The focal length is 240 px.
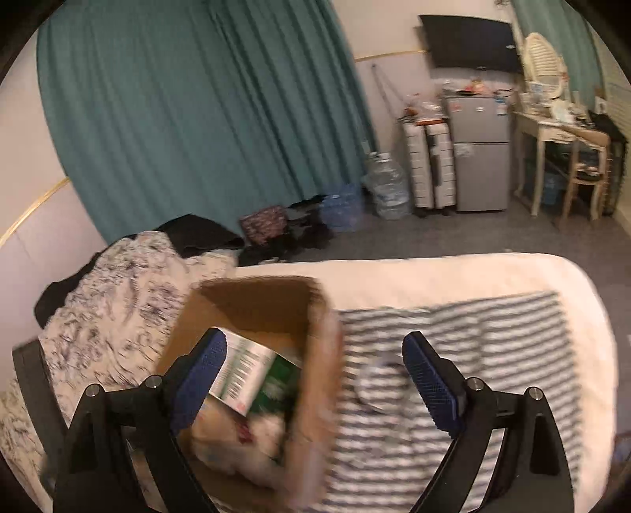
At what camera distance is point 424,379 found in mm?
86

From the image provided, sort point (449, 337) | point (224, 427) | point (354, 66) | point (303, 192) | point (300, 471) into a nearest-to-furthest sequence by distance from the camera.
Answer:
point (300, 471), point (224, 427), point (449, 337), point (354, 66), point (303, 192)

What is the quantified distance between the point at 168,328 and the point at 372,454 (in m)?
0.391

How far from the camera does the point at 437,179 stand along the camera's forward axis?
1313 millimetres

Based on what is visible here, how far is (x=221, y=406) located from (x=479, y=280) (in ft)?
1.439

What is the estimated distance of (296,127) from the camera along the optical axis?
1776mm

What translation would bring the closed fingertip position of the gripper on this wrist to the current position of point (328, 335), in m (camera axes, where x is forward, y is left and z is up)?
(0.134, -0.014, -0.042)

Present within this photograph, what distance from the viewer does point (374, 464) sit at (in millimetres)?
219

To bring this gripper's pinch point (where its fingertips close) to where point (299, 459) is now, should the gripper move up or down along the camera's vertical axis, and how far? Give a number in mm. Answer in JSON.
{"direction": "down", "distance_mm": 123}

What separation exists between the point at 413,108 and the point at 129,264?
5.312 ft

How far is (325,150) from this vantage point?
185.2 cm

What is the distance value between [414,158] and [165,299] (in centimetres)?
142.9

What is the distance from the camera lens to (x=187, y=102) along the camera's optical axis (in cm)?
111.1

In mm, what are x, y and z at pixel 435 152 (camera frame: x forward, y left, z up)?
(1203, -713, 661)

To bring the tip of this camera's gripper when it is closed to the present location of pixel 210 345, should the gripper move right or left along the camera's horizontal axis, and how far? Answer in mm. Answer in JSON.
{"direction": "left", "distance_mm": 45}

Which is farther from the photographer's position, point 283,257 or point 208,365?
point 283,257

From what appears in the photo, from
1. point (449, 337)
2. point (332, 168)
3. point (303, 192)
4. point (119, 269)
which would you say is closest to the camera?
point (449, 337)

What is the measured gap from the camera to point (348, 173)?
1.919 meters

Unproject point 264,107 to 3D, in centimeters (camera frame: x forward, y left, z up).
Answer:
(167.9, 41.4, 129.8)

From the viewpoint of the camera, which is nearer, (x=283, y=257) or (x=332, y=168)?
(x=283, y=257)

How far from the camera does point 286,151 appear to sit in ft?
6.289

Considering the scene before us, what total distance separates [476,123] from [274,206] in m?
1.582

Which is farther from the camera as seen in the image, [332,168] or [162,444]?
[332,168]

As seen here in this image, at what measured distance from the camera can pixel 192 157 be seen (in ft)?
4.031

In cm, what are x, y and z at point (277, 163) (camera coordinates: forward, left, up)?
(198.6, 32.7, 88.2)

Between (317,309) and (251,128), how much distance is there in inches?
75.69

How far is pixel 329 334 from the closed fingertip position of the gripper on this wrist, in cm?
14.6
